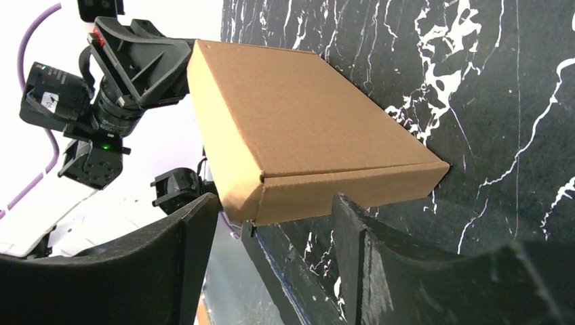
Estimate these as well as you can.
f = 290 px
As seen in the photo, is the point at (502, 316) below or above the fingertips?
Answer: below
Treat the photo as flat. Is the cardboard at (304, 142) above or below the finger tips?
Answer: above
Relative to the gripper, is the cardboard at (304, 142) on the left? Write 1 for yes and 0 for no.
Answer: 0
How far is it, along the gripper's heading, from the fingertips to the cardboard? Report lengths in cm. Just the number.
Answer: 4.2
